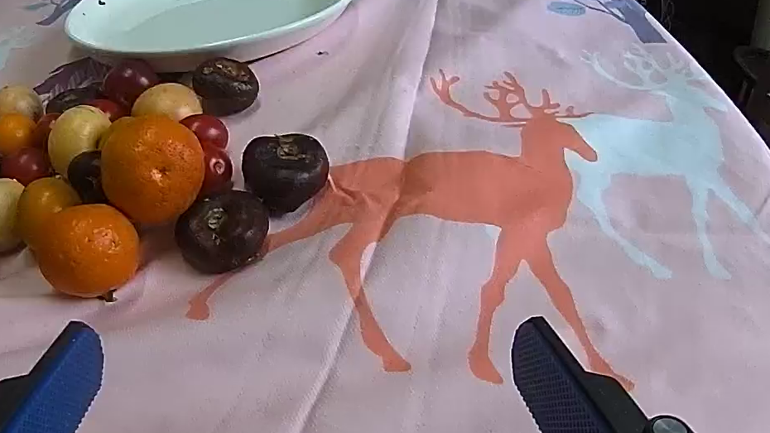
If someone at the camera is told to take the leftmost of the two, which do they pick, the orange seen at [89, 250] or the dark fruit seen at [222, 231]? Answer: The orange
If this photo were placed immediately to the left of another photo, would the orange seen at [89, 250] be closer to the join than to this photo's outer edge? Answer: No
